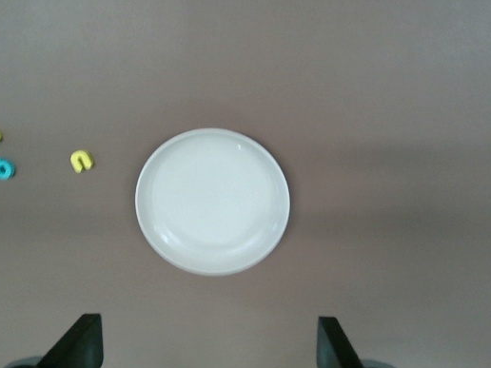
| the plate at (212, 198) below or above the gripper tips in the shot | above |
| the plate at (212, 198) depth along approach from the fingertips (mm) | 331 |
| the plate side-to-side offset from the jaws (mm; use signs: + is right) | -19 |
